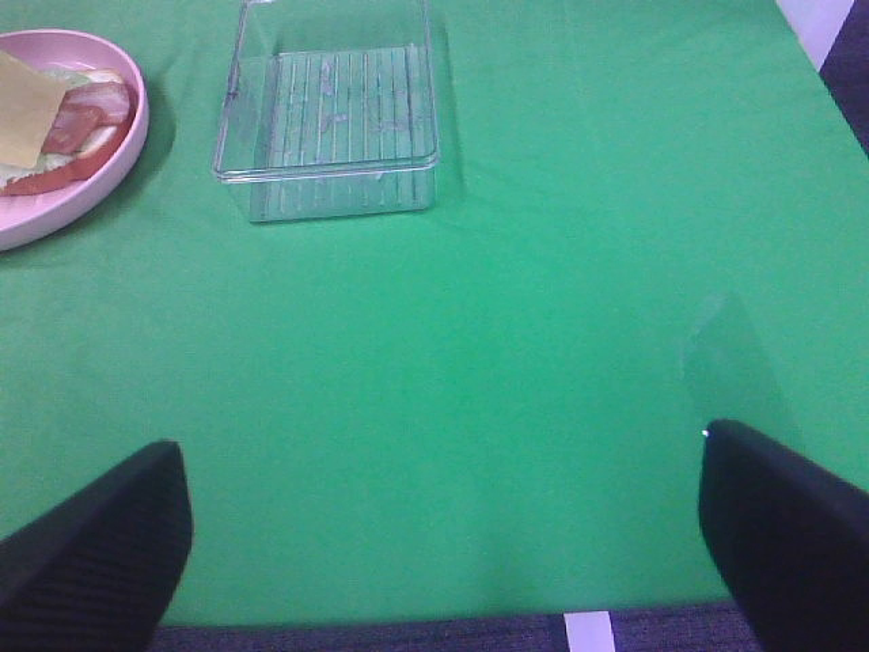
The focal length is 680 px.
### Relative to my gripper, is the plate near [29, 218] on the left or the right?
Relative to my fingers, the plate near [29, 218] is on my left.

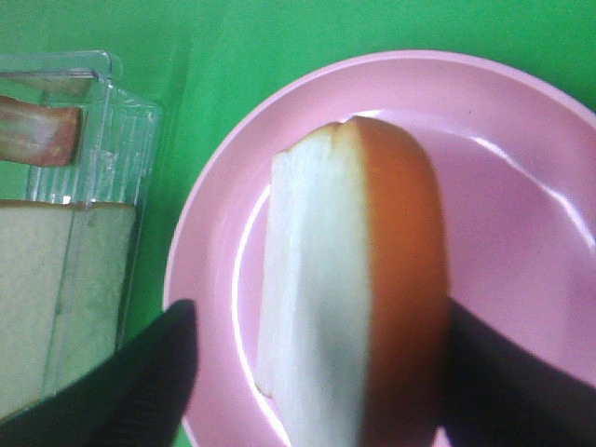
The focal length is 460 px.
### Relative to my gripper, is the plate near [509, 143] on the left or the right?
Relative to my fingers, the plate near [509, 143] is on my right.

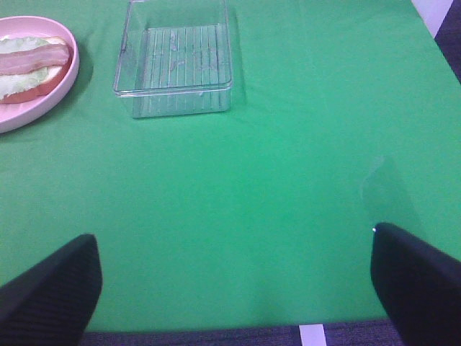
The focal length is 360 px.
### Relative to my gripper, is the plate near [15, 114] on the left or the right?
Relative to my fingers, the plate near [15, 114] is on my left.

